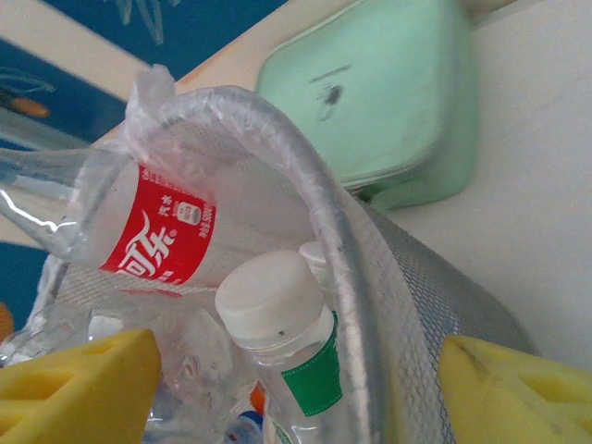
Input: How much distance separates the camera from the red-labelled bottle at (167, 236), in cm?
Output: Around 16.2 cm.
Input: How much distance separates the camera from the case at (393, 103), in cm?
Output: Around 32.8 cm.
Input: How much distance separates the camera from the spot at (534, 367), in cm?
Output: Around 7.3 cm.
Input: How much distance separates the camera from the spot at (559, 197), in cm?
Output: Around 29.6 cm.
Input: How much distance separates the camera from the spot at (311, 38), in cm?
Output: Around 43.5 cm.
